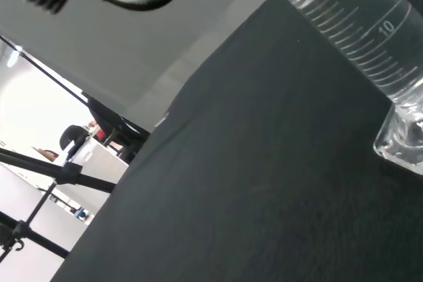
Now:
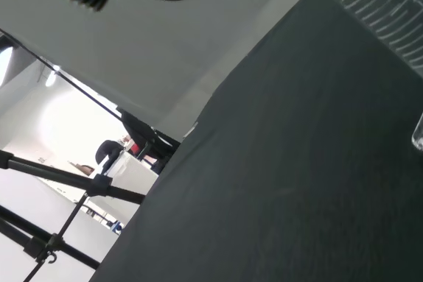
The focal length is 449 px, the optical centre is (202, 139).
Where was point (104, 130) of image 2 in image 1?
[68, 114]
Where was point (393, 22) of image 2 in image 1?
[362, 48]
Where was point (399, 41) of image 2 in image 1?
[366, 64]
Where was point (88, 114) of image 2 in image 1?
[53, 98]
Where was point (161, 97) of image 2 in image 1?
[130, 84]
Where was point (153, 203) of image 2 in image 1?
[125, 193]
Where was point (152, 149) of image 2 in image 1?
[119, 136]
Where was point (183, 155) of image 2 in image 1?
[154, 146]
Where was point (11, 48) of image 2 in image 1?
out of view
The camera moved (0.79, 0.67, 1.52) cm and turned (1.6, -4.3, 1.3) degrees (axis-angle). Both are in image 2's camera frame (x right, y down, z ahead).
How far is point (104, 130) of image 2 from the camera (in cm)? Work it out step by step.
Match in image 1: (68, 114)
Lens distortion: small
Corrected for the turn = (68, 114) rotated by (-1.6, 4.3, -1.3) degrees = (104, 130)
Disparity in x = 104 - 104 = 0 px, too small to triangulate
Estimated depth ~ 744.4 cm
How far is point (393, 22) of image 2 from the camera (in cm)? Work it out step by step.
Match in image 1: (362, 48)
Lens distortion: small
Corrected for the turn = (362, 48) rotated by (-1.6, 4.3, -1.3) degrees = (398, 54)
Disparity in y = 54 - 22 = 32 px
Pixels from centre = 54 - 139 = -85 px
Depth = (focal length * move down - pixels from centre * move ahead) / disparity = (449 * 0.67 - (-85) * 1.52) / 32 = (300.83 - (-129.2)) / 32 = 430.03 / 32 = 13.4 cm
